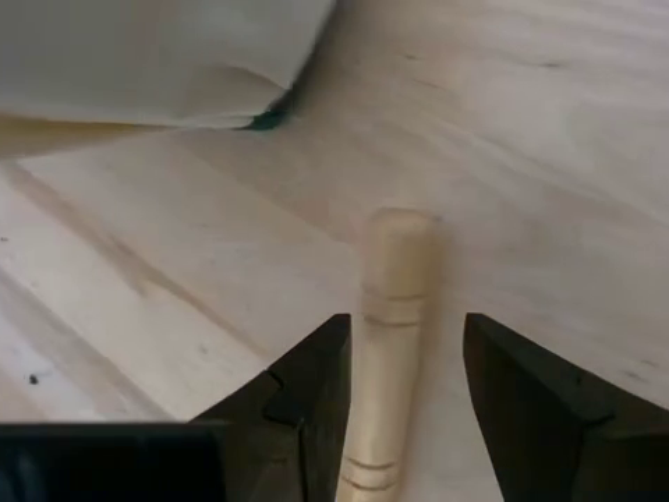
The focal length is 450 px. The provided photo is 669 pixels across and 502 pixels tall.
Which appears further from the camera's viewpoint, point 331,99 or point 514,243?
point 331,99

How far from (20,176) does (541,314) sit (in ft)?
0.71

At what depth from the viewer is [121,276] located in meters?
0.18

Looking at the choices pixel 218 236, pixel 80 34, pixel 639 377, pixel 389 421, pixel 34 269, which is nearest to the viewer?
pixel 80 34

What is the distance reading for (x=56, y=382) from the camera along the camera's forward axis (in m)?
0.20

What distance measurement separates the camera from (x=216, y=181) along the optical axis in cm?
15.8

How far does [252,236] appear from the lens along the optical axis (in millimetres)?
153

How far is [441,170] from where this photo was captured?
0.12 metres

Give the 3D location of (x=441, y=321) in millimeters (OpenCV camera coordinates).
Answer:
(31, 20, 127)

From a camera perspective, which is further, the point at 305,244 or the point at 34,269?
the point at 34,269

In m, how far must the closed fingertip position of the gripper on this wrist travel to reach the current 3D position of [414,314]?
0.02

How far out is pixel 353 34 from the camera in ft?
0.43

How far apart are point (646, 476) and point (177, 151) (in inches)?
6.31

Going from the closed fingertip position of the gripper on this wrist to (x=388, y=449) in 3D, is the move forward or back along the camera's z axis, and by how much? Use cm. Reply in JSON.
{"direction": "forward", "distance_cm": 2.4}

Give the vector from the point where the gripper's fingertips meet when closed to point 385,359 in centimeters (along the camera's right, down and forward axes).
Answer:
(-0.2, 1.2, 2.1)

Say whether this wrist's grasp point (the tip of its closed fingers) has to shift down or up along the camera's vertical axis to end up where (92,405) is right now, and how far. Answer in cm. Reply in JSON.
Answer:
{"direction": "down", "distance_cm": 4.6}

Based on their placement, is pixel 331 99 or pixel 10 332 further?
pixel 10 332

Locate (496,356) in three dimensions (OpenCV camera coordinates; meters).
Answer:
(0.029, 0.019, 0.079)

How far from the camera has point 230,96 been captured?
10.5cm

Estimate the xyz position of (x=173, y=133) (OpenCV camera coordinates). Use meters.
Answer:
(-0.057, -0.042, 0.165)

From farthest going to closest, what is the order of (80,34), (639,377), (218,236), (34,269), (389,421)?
(34,269)
(218,236)
(389,421)
(639,377)
(80,34)

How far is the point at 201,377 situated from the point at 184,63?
11.6 centimetres

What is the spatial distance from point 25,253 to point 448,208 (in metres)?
0.19

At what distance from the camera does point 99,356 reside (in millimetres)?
191

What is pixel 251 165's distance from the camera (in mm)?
151

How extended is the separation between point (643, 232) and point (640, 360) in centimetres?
3.2
